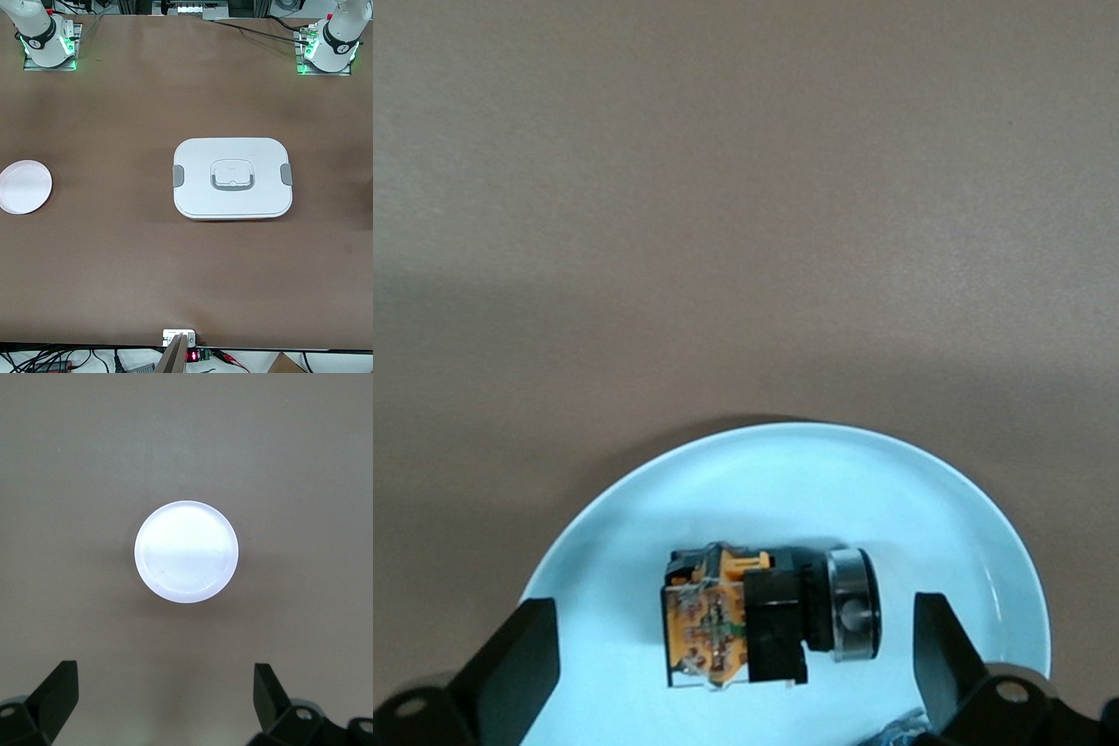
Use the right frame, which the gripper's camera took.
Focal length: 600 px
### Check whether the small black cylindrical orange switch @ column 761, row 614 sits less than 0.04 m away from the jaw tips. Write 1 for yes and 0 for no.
1

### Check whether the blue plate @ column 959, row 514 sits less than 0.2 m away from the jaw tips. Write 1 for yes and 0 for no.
1

